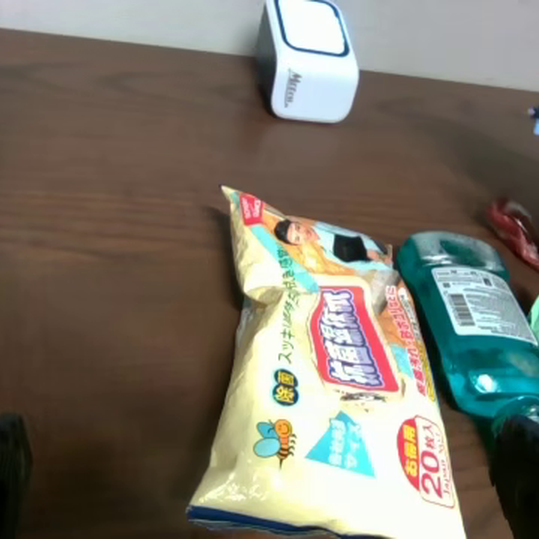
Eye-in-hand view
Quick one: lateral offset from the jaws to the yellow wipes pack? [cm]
3.1 centimeters right
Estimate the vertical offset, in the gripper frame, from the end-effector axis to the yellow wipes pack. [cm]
8.1 centimeters down
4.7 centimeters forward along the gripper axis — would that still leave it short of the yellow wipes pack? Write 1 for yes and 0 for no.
1
